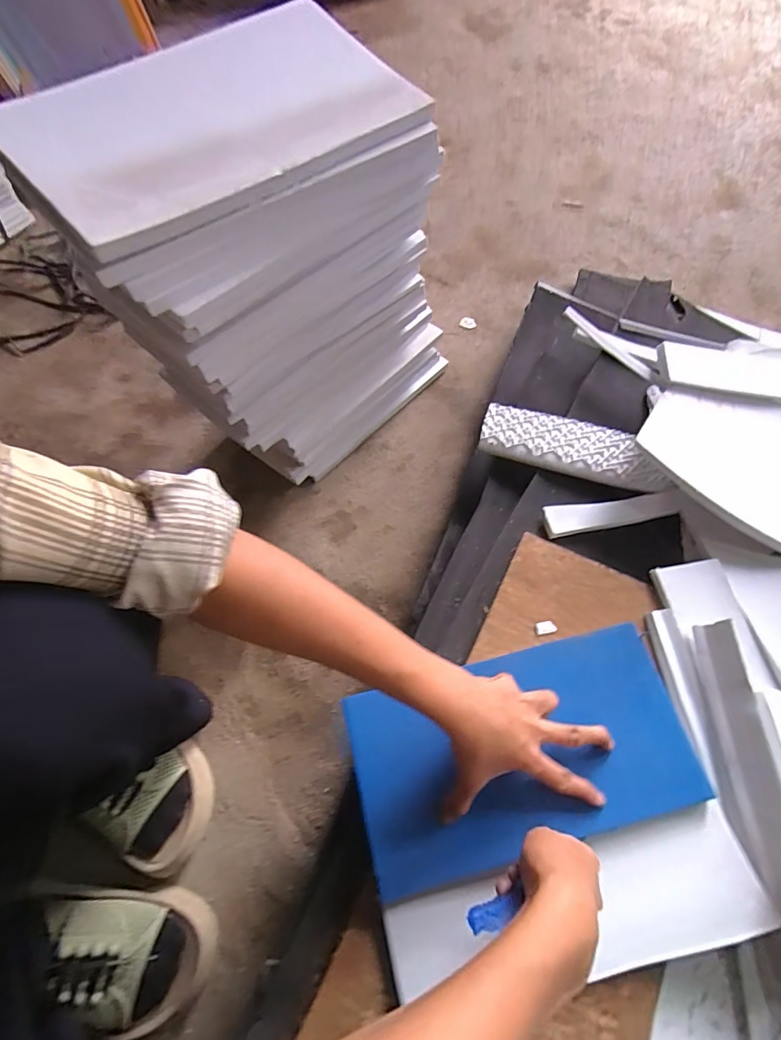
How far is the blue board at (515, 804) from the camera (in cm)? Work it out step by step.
Edge pixels: (360, 804), (673, 705)
Physical size ≈ 28.0 cm
Size in pixels = √((673 - 360)² + (804 - 705)²) = 328 px
Focal length ≈ 470 px
Depth = focal length · physical size / size in pixels = 470 · 28.0 / 328 = 40.1 cm
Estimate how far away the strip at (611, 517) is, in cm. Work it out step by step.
Edge pixels: (542, 524), (680, 504)
Physical size ≈ 15.7 cm
Size in pixels = √((680 - 542)² + (524 - 504)²) = 139 px
Depth = focal length · physical size / size in pixels = 470 · 15.7 / 139 = 53.1 cm
